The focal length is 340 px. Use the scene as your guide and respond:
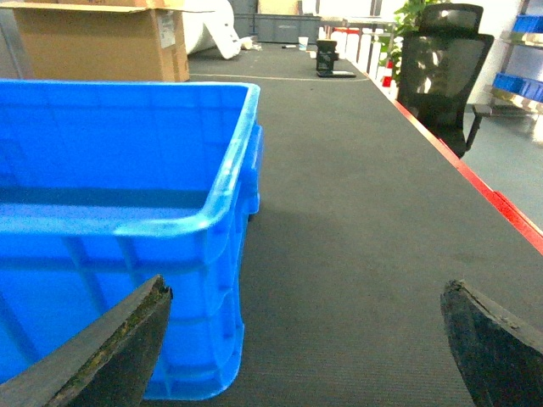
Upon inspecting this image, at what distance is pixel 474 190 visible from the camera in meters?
0.580

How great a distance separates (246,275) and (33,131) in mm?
360

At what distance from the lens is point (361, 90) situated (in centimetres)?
125.0

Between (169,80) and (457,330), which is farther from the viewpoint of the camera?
(169,80)

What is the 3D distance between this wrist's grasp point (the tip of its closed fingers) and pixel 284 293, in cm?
26.7

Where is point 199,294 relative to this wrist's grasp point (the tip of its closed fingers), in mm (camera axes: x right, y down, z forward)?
(-55, 27, 99)

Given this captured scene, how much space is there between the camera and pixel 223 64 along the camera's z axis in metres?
1.653

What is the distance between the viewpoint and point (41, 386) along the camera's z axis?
63mm

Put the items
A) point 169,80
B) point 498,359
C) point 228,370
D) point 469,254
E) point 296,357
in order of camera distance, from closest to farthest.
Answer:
1. point 498,359
2. point 228,370
3. point 296,357
4. point 469,254
5. point 169,80

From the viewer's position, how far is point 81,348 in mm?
72

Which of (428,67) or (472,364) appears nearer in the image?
(472,364)

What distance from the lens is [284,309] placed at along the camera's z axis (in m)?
0.343

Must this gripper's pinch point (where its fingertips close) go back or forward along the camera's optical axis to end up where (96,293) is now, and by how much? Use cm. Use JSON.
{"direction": "forward", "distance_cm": 9.1}

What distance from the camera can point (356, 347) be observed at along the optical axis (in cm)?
30.7

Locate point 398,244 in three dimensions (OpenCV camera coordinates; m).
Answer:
(0.156, 0.045, 0.438)

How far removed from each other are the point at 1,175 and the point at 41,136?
0.106m

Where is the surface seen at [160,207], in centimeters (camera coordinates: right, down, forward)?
(-16.4, -0.4, 47.5)

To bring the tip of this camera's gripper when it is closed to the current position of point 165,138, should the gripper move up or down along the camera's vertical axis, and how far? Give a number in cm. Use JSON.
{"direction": "up", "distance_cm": 12.1}

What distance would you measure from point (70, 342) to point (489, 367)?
0.315ft

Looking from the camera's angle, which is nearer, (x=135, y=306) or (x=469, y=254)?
(x=135, y=306)

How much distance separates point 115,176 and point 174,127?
0.126 m

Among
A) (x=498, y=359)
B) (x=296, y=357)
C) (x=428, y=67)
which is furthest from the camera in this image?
(x=428, y=67)

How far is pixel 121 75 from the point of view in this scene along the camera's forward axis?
1096 millimetres

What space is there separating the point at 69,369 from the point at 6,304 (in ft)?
0.571

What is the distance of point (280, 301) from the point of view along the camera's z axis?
0.350 meters

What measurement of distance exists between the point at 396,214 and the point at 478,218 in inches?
4.86

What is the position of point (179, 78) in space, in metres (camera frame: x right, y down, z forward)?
(-0.356, -0.478, 1.225)
